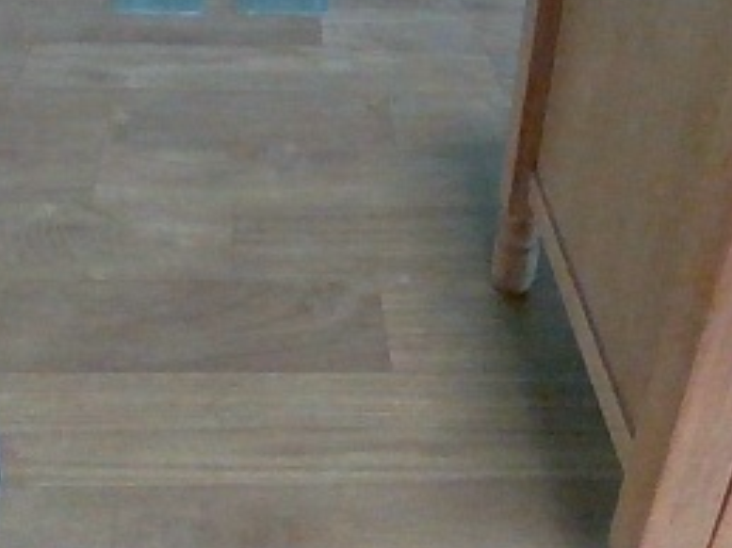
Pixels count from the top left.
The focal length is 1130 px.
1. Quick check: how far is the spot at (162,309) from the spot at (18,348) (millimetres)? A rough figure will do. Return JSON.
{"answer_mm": 125}
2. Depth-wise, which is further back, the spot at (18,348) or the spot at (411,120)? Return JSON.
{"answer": "spot at (411,120)"}
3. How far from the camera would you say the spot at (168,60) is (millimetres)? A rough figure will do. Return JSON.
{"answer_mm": 1367}
